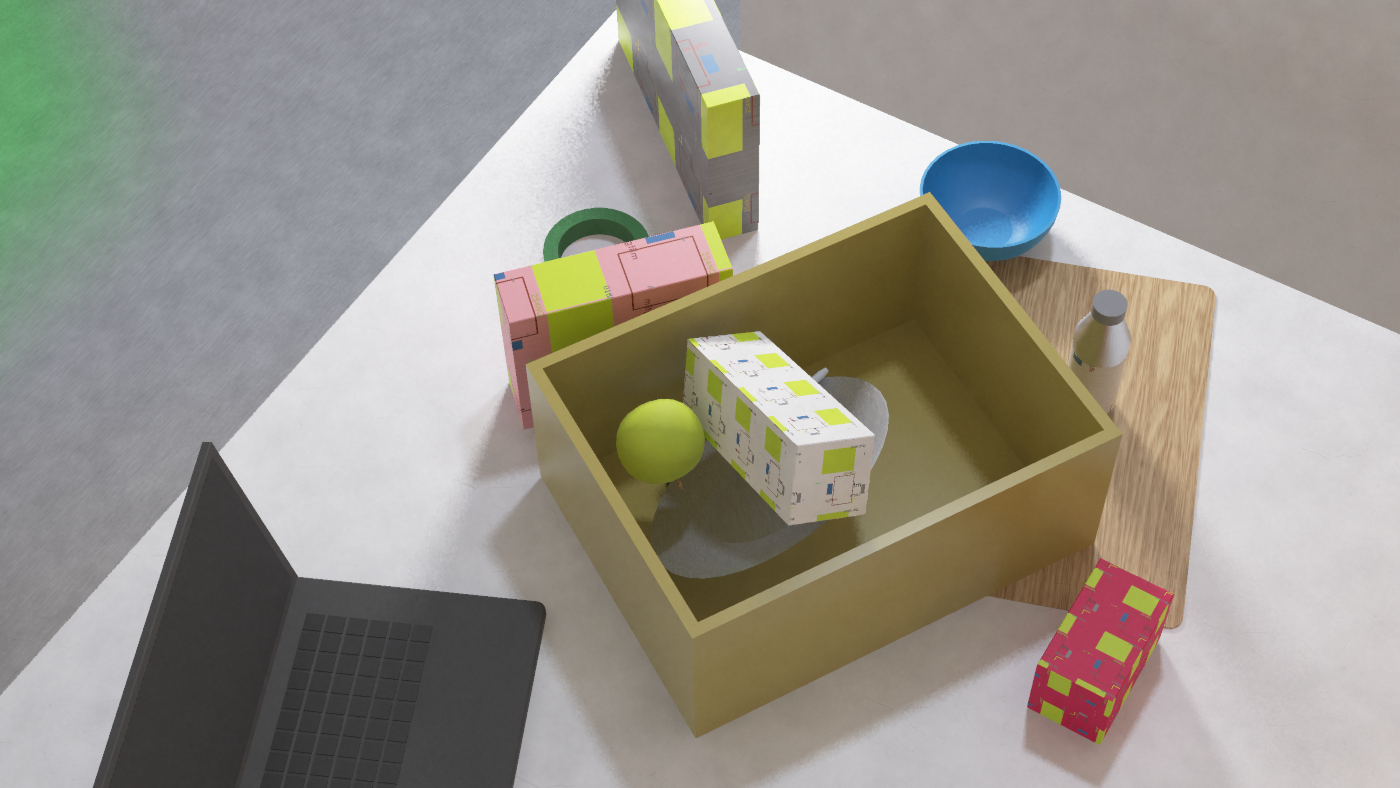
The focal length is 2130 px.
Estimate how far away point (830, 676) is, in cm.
181.3
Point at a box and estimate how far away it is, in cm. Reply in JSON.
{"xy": [1099, 651], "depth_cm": 173.5}
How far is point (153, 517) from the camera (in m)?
3.030
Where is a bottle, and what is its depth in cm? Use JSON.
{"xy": [1102, 348], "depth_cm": 186.7}
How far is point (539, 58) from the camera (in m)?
3.551
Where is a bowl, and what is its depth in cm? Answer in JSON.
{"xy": [995, 196], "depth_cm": 211.2}
